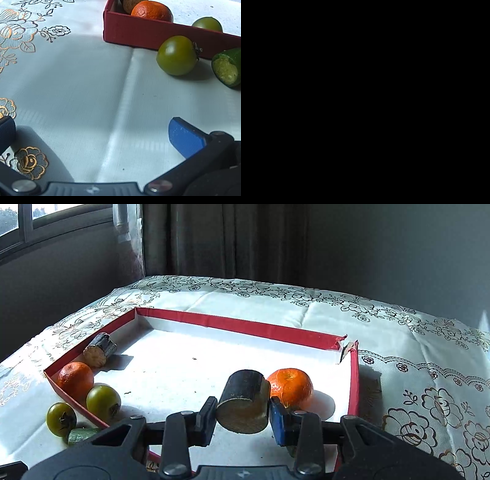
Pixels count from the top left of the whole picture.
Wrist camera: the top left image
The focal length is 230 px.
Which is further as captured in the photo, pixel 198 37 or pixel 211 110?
pixel 198 37

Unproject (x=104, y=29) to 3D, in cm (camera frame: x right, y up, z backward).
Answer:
(-1.4, 6.5, -21.3)

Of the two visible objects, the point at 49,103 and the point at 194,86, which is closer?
the point at 49,103

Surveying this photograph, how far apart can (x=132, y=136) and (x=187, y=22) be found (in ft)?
0.578

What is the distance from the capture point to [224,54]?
0.184 m

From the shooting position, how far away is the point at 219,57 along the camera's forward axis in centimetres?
18.9

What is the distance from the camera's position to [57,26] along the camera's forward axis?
240 mm

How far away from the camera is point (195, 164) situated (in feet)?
0.255

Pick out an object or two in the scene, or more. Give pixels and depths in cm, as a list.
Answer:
- red tray (217,48): 20.5 cm

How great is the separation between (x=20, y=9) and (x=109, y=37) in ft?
0.446

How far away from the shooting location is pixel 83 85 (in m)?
0.182

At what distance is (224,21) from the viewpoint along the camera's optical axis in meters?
0.282

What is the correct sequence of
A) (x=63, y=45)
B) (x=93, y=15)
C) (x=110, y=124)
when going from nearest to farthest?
(x=110, y=124), (x=63, y=45), (x=93, y=15)

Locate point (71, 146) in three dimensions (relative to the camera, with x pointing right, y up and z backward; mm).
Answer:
(-30, -31, -143)

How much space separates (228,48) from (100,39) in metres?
0.128

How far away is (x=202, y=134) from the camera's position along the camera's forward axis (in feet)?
0.363

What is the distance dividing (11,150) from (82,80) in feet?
0.266

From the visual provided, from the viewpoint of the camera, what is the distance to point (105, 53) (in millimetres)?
213
